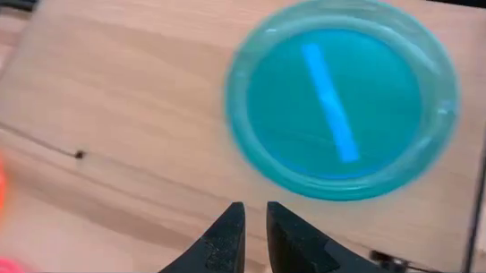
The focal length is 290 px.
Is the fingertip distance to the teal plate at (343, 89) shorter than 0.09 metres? no
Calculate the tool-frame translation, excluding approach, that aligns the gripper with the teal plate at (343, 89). right: 0.073 metres / up: 0.032 metres
